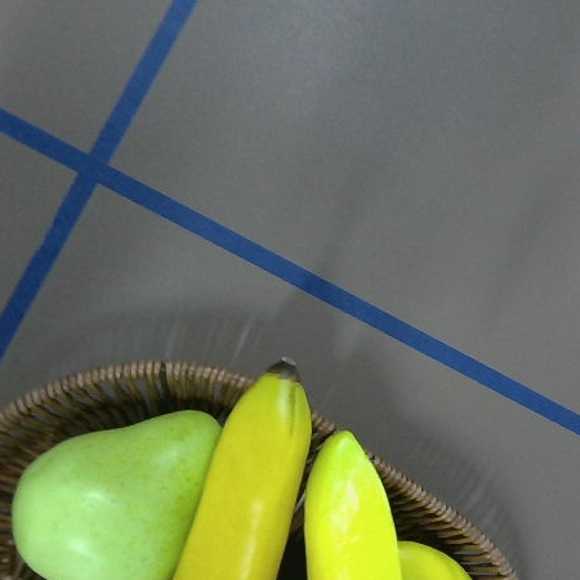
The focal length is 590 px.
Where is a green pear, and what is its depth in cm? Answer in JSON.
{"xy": [103, 505], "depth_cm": 23.1}
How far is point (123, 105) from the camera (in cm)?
28.8
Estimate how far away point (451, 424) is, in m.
0.32
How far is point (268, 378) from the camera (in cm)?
24.3
